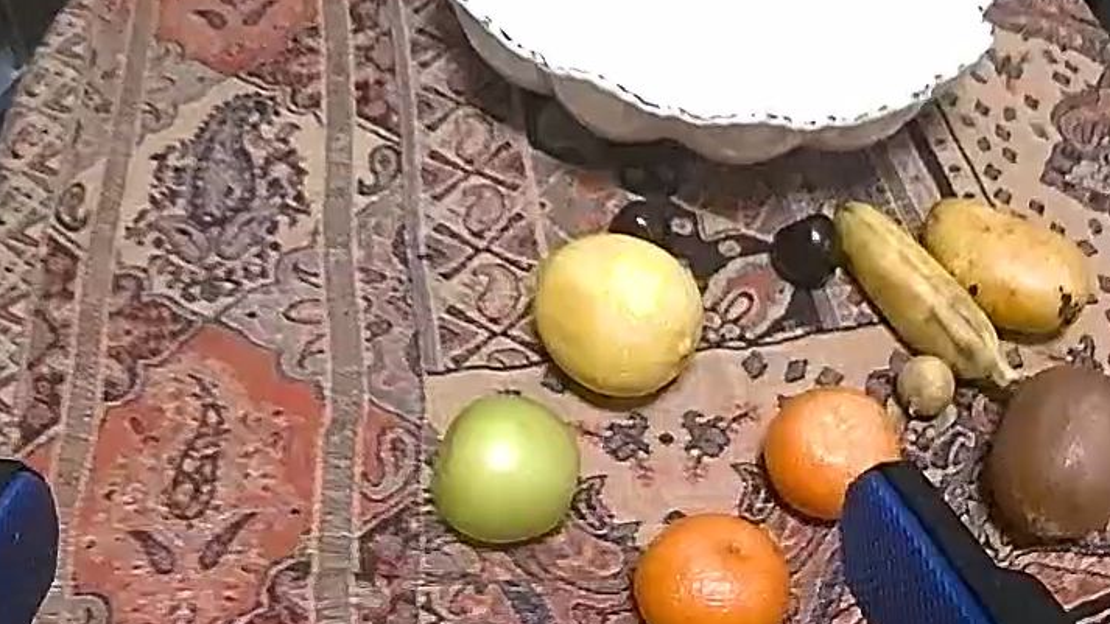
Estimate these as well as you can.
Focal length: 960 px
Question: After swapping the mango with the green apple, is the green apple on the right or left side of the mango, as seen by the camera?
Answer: right

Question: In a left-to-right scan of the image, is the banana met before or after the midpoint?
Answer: after

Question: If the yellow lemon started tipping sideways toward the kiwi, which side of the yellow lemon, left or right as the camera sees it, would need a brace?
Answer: right

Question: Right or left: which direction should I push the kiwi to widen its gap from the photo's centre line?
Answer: right

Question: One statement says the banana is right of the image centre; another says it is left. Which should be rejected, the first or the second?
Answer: the second

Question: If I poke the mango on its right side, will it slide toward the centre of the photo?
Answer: yes

